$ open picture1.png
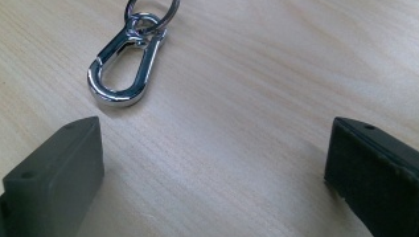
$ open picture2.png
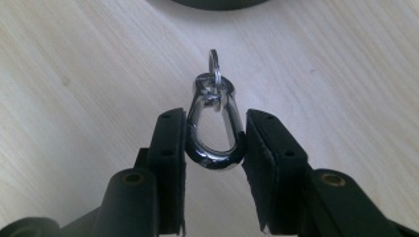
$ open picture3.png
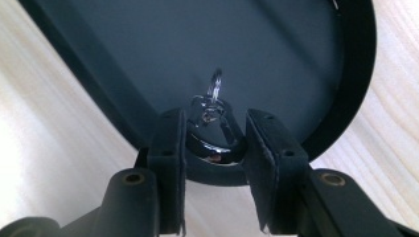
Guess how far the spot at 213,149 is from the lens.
11 cm.
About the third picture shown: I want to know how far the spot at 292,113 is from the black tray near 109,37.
12 cm.
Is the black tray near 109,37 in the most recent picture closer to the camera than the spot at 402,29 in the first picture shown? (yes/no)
No.
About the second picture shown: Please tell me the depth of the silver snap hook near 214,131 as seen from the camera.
19 cm.
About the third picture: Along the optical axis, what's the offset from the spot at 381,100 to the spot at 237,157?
-8 cm.
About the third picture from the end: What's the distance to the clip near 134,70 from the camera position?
12 cm.
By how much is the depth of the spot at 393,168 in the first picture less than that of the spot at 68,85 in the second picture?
12 cm.
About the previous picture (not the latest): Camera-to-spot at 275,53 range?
19 cm.
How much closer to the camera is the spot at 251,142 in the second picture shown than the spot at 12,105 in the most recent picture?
7 cm.
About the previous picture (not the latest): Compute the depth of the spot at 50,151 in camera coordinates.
18 cm.
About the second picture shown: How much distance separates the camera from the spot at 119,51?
18 cm.
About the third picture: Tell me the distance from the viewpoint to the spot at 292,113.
18 cm.
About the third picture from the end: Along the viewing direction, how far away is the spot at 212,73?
13 cm.
